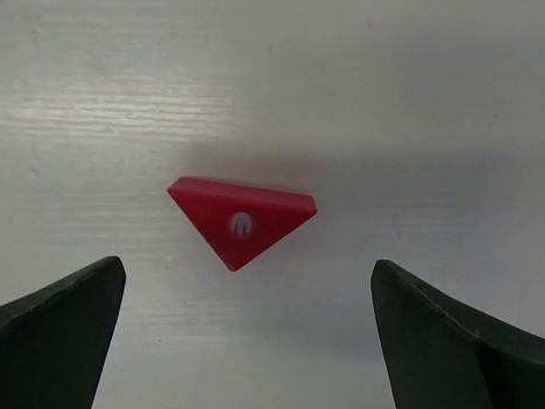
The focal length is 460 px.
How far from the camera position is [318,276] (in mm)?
213

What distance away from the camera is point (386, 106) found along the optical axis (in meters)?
0.197

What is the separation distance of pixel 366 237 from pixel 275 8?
0.351 ft

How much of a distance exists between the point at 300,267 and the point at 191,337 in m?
0.065

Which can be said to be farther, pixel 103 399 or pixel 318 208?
pixel 103 399

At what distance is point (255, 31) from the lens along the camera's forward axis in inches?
7.52

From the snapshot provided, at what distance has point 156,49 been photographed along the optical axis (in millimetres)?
193

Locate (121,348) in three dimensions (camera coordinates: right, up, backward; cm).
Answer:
(-7.5, -7.1, -22.2)

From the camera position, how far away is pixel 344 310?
0.216 meters

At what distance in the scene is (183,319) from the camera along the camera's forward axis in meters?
0.218

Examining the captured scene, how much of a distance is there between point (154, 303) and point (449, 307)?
0.153 meters

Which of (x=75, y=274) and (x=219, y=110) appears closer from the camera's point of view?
(x=75, y=274)

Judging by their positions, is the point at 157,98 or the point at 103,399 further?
the point at 103,399

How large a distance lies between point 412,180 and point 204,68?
0.340 ft

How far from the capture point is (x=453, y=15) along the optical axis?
0.620ft

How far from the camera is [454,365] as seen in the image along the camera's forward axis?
0.084 m

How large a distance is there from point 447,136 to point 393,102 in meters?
0.029

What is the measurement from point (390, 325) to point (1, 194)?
18.2cm

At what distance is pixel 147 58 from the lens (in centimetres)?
19.4

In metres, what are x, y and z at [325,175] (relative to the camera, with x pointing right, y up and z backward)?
(0.023, 0.013, -0.203)

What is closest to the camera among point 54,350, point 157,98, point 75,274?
point 54,350

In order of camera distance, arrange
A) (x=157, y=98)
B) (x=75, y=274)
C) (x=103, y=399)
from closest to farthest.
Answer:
(x=75, y=274) < (x=157, y=98) < (x=103, y=399)

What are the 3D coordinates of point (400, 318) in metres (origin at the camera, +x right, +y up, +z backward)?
(0.033, -0.029, -0.117)
